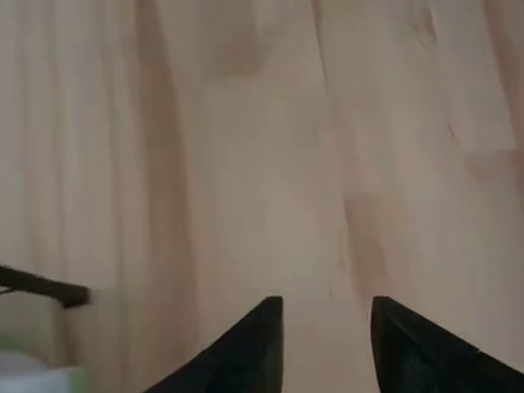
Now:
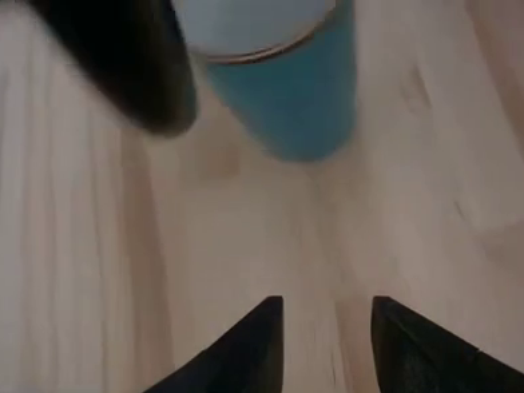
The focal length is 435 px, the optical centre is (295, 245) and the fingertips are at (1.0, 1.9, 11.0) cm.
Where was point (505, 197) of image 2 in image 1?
[488, 129]
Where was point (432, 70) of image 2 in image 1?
[440, 11]
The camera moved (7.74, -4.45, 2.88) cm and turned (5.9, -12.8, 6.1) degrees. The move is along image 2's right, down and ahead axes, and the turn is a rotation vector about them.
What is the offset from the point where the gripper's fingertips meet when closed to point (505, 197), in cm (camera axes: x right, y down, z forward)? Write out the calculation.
Same point in image 1: (488, 129)
Lens distortion: small
Corrected for the turn = (488, 129) rotated by (-5.9, 12.8, -6.1) degrees = (599, 137)
Disparity in x = 599 - 505 = 94 px
Pixels from centre = 599 - 295 = 304 px
Depth = (focal length × move right - pixels from centre × move ahead) / disparity = (435 × 7.74 - 304 × 2.88) / 94 = (3366.9 - 875.52) / 94 = 2491.38 / 94 = 26.5 cm
Right of the camera = (x - centre x) × depth / focal length = (505 - 295) × 26.5 / 435 = 12.8 cm
Down from the camera = (y - centre y) × depth / focal length = (197 - 245) × 26.5 / 435 = -2.9 cm
From the fingertips = (right, down, depth) - fingertips = (12.8, -2.9, 26.5) - (1.0, 1.9, 11.0) = (11.8, -4.8, 15.5) cm
Would closing now pinch that exact spot? no
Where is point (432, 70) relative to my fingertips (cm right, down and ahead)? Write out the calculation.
Same point in image 1: (440, 11)
Lens distortion: small
Corrected for the turn = (440, 11) rotated by (-5.9, 12.8, -6.1) degrees = (521, 27)
Disparity in x = 521 - 432 = 89 px
Pixels from centre = 521 - 295 = 226 px
Depth = (focal length × move right - pixels from centre × move ahead) / disparity = (435 × 7.74 - 226 × 2.88) / 89 = (3366.9 - 650.88) / 89 = 2716.02 / 89 = 30.5 cm
Right of the camera = (x - centre x) × depth / focal length = (432 - 295) × 30.5 / 435 = 9.6 cm
Down from the camera = (y - centre y) × depth / focal length = (70 - 245) × 30.5 / 435 = -12.3 cm
From the fingertips = (right, down, depth) - fingertips = (9.6, -12.3, 30.5) - (1.0, 1.9, 11.0) = (8.6, -14.2, 19.5) cm
Would closing now pinch that exact spot? no
